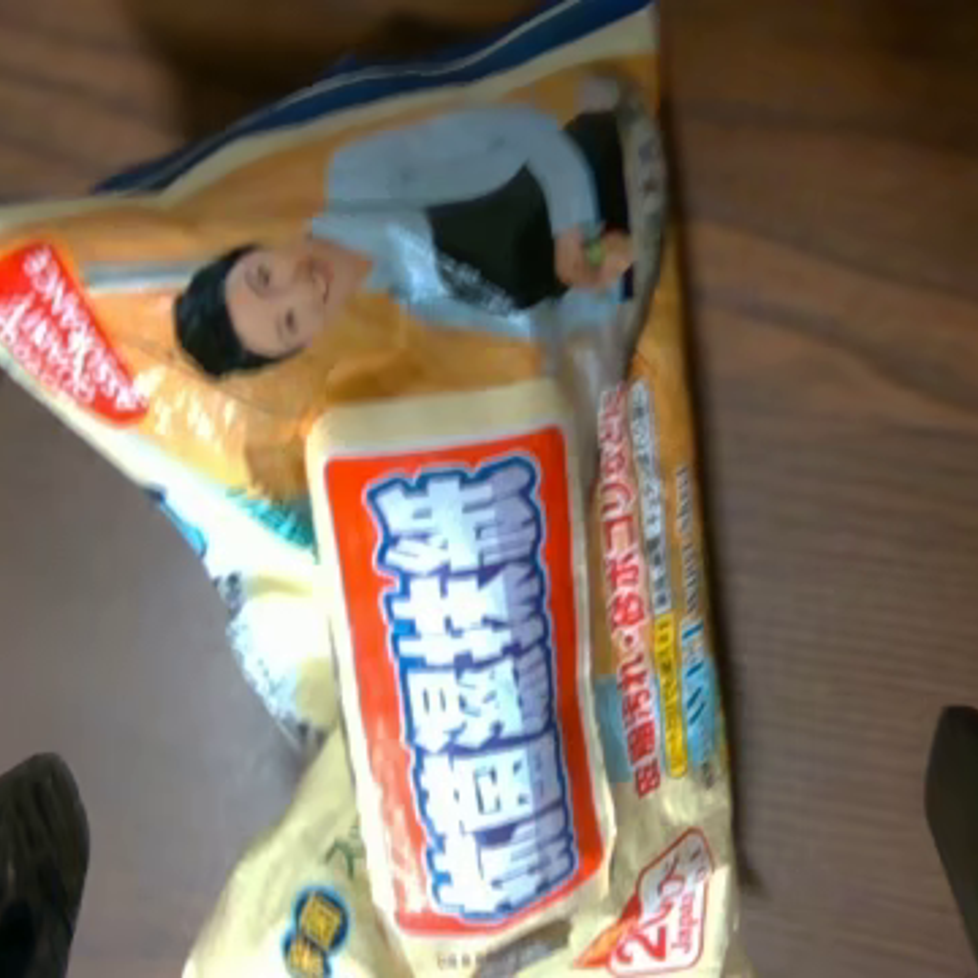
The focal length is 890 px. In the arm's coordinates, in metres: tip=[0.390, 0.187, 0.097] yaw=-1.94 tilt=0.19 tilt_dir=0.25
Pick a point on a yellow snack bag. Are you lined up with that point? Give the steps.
Yellow snack bag: pixel (343, 316)
Spot straight below the gripper: (510, 632)
Offset right in the picture: about -0.025 m
Offset up in the picture: about 0.047 m
Picture right, in the arm's axes = (cos(yaw), sin(yaw)) = (cos(-1.94), sin(-1.94)) = (-0.361, -0.933)
Picture up, in the arm's axes = (-sin(yaw), cos(yaw)) = (0.933, -0.361)
Move = offset right * picture right + offset up * picture up = -0.025 * (-0.361, -0.933) + 0.047 * (0.933, -0.361) = (0.053, 0.006) m
Target = tip + move = (0.390, 0.187) + (0.053, 0.006) = (0.443, 0.193) m
Distance to move = sqrt(0.053^2 + 0.006^2) = 0.053 m
Lined up (within 0.02 m)? 0.053 >= 0.02, so no
